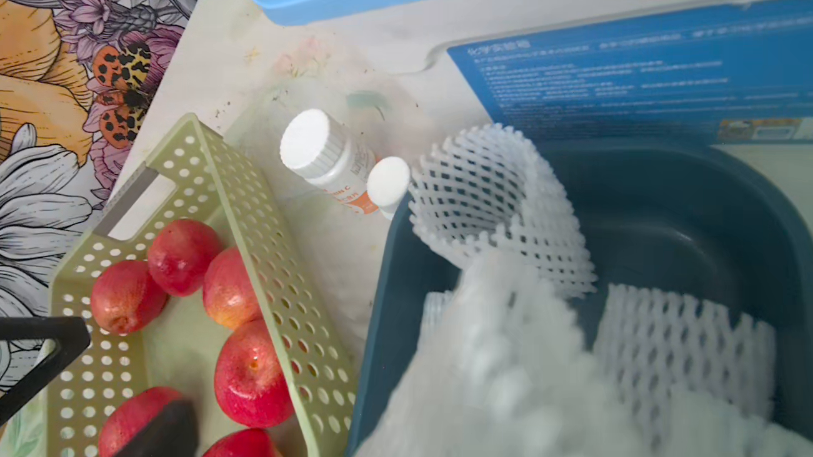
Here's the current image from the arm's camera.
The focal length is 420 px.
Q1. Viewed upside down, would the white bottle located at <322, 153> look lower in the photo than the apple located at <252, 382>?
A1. Yes.

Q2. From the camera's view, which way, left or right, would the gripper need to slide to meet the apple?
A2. Left.

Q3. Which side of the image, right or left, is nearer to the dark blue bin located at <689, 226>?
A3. Right.

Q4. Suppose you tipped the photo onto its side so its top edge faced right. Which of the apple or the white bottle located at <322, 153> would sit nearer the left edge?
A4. The apple.

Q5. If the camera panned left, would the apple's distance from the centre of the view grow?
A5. No.

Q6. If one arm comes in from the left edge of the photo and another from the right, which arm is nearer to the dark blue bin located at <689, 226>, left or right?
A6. Right.

